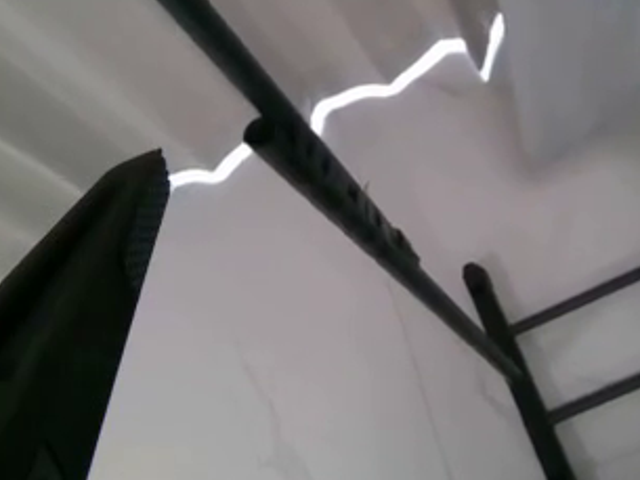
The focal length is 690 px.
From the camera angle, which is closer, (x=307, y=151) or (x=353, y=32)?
(x=307, y=151)

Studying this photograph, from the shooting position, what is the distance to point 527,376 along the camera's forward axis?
102.8 centimetres

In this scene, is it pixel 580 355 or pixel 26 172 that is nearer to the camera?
pixel 580 355

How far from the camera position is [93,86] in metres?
1.20

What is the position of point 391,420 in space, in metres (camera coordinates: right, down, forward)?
(0.119, 0.290, 1.118)

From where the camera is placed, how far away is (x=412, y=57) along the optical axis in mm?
1325

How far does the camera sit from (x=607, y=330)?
1.01 metres

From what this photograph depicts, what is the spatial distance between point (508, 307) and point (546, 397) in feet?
0.51

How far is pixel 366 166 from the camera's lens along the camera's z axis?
1.33 m

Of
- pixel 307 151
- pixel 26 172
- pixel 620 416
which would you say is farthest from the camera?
pixel 26 172

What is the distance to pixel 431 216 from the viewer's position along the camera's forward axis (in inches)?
48.29

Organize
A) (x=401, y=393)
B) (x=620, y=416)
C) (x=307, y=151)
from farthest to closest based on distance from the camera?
(x=401, y=393)
(x=620, y=416)
(x=307, y=151)

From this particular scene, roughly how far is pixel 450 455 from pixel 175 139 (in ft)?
2.56

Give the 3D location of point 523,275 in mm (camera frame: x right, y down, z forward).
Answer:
(338, 59, 1109)

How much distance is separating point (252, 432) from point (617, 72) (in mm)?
854

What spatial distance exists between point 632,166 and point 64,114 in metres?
0.99

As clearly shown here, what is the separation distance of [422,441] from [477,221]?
0.38 m

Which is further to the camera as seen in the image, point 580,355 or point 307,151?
point 580,355

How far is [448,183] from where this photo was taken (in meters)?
1.24

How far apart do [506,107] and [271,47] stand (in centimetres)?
45.2

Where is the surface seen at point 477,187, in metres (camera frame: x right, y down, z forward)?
(0.286, -0.094, 1.208)

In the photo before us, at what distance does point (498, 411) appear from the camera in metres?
1.04

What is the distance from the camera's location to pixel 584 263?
1.07 metres
